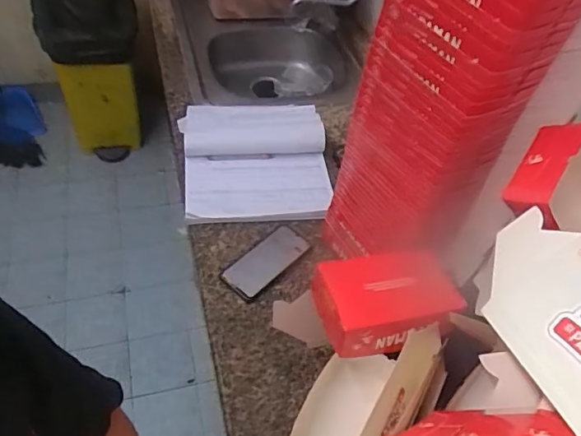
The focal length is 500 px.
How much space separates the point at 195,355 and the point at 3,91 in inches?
65.76

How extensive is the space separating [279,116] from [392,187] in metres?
0.484

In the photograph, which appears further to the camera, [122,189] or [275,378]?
[122,189]

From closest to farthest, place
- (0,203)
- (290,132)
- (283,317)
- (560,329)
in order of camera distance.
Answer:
1. (560,329)
2. (283,317)
3. (290,132)
4. (0,203)

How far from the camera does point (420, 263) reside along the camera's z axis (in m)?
0.691

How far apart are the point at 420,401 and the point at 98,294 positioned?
1535 mm

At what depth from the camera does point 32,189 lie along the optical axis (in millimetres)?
2201

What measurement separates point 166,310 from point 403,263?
4.273 ft

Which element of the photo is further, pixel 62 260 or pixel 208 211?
pixel 62 260

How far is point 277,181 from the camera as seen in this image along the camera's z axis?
3.475ft

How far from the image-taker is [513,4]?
1.611 feet

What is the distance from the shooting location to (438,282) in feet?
2.209

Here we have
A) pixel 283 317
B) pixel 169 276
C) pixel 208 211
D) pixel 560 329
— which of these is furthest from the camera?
pixel 169 276

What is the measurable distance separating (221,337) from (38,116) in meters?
2.090

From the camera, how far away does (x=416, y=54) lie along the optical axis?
602mm

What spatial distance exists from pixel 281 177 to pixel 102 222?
1.309 m

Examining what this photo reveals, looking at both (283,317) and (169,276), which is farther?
(169,276)

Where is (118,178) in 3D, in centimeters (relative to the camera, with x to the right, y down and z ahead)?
(-76.5, -17.4, 224.1)

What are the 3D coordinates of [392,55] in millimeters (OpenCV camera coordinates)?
(130, -207, 641)

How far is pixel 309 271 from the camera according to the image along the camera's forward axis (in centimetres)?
92.8

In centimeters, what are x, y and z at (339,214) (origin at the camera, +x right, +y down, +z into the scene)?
(8.6, -0.6, 88.1)

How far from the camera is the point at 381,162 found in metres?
0.754

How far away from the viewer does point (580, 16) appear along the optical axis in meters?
0.531
